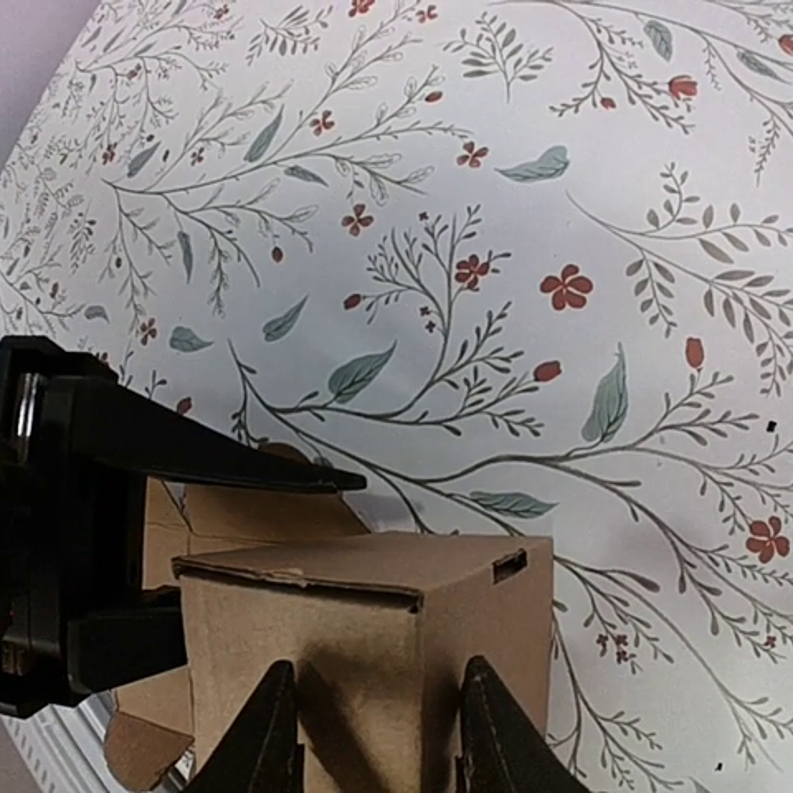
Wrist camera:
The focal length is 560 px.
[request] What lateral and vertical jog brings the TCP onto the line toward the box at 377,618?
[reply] Left by 0 millimeters / up by 18 millimeters
